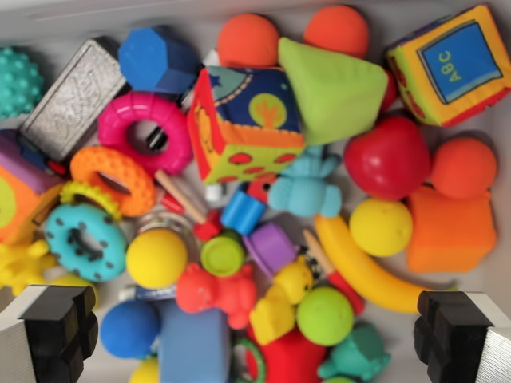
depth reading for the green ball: 43.0 centimetres
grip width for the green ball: 5.9 centimetres
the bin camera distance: 34.5 centimetres
